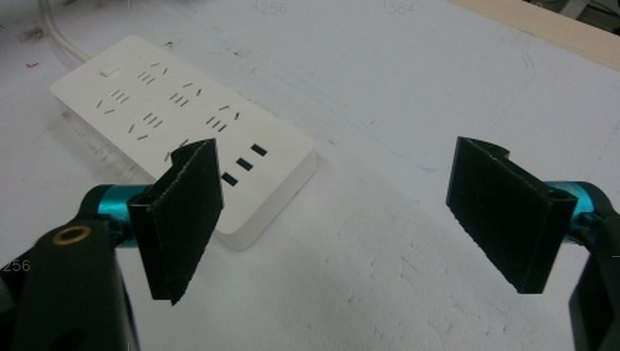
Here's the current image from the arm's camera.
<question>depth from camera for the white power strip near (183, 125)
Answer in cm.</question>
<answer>22.6 cm</answer>
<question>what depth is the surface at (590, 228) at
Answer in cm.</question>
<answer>7.5 cm</answer>
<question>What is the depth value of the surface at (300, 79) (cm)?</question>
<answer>28.6 cm</answer>
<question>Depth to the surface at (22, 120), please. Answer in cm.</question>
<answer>27.7 cm</answer>
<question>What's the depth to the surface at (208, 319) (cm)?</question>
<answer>18.5 cm</answer>
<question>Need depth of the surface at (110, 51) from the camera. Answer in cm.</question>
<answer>27.4 cm</answer>
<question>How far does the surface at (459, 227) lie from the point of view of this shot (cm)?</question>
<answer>20.6 cm</answer>
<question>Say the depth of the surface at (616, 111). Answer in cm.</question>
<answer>24.9 cm</answer>
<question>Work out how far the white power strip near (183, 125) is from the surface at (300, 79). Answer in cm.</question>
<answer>11.3 cm</answer>
